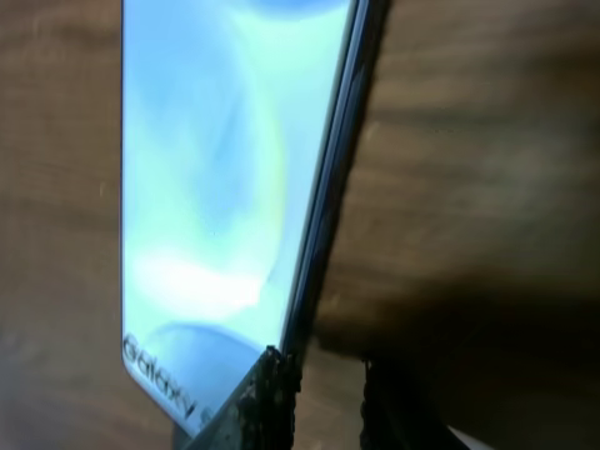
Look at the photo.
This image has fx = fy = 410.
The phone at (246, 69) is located 72 mm from the end effector's fingertips.
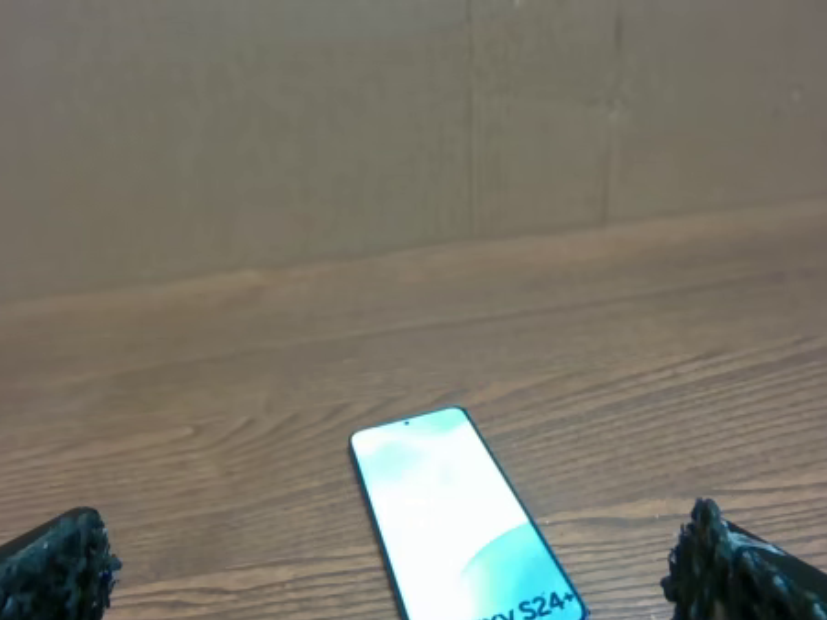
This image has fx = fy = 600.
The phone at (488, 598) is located 187 mm from the end effector's fingertips.
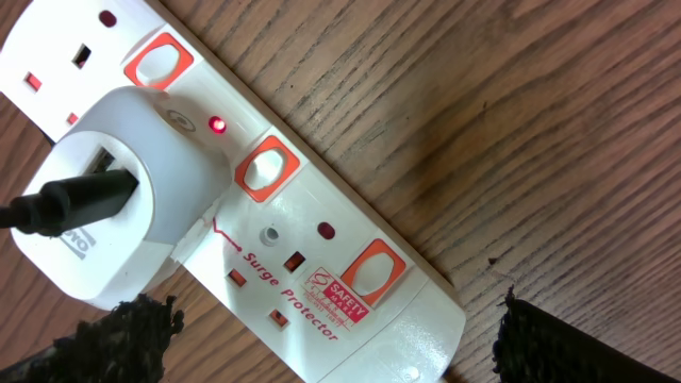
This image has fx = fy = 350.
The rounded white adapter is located 68 mm from the end effector's fingertips.
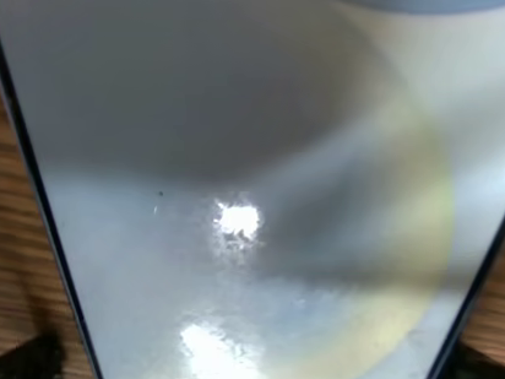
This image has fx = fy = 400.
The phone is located 56 mm from the end effector's fingertips.
